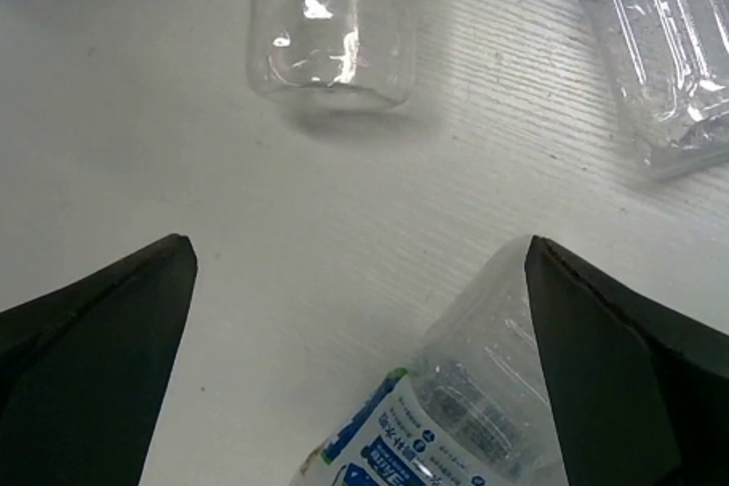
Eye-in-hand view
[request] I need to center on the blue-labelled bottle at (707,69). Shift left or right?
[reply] Right
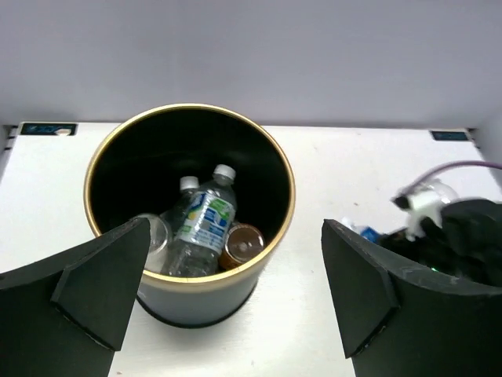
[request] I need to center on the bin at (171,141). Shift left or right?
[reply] Left
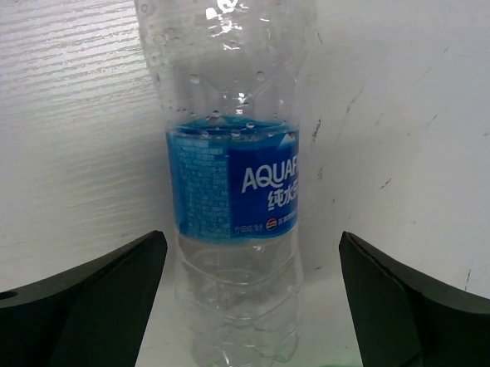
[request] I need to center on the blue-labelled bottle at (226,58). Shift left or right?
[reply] Left
